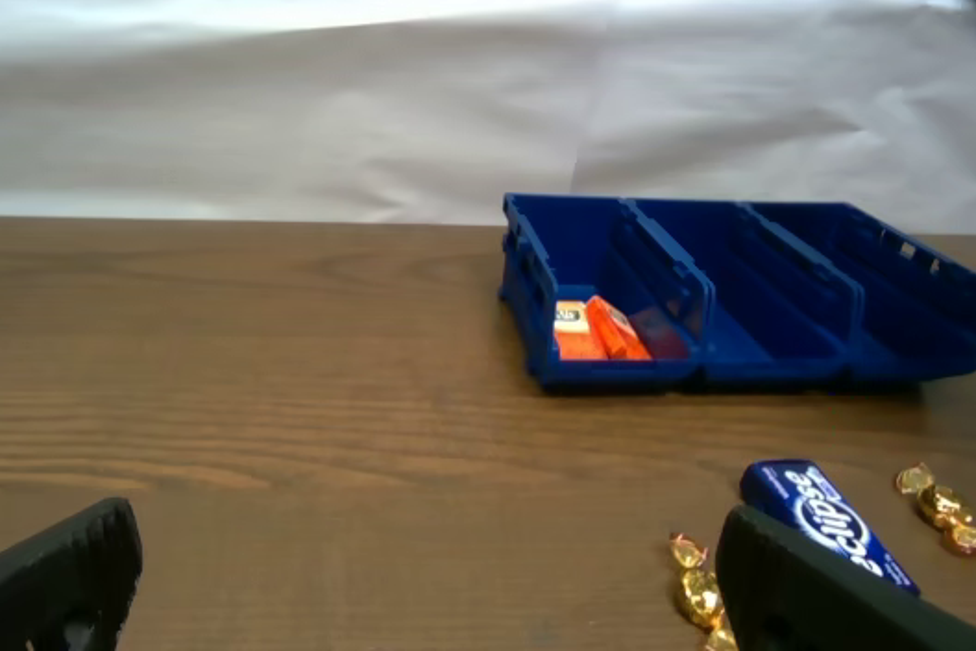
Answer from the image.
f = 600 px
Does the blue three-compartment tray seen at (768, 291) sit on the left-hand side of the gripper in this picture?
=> no
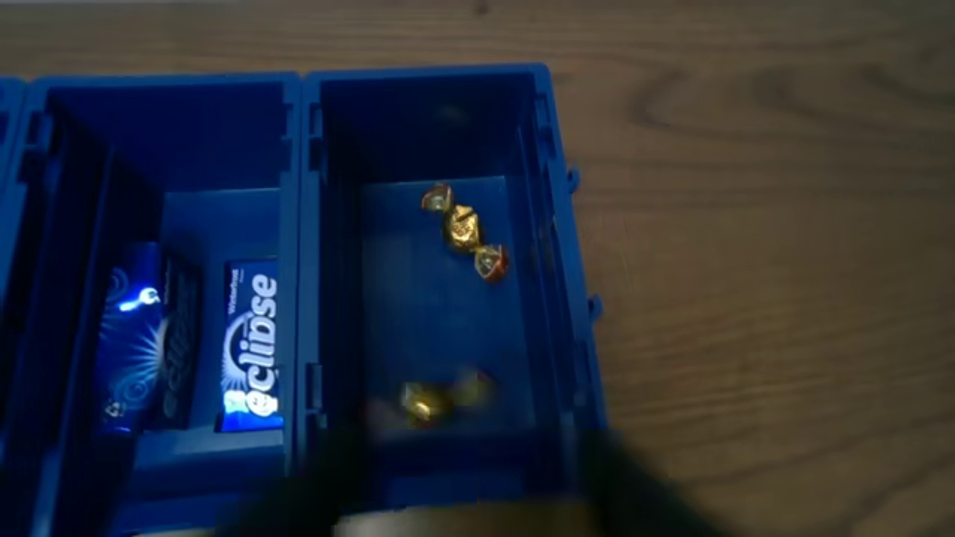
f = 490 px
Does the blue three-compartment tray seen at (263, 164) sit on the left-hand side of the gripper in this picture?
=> yes
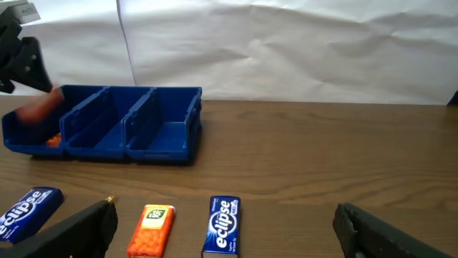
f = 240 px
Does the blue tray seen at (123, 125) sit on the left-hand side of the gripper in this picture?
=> yes
